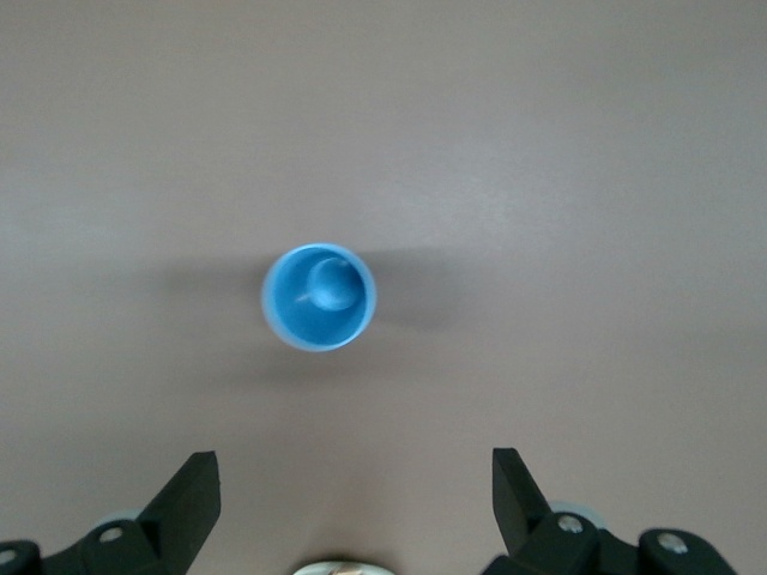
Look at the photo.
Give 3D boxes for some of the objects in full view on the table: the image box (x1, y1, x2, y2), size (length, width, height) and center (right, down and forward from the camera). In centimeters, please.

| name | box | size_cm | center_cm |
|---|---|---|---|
| blue plastic cup | [261, 243, 376, 352] | [8.5, 8.3, 9.4] | [-5.4, 0.4, 40.8] |

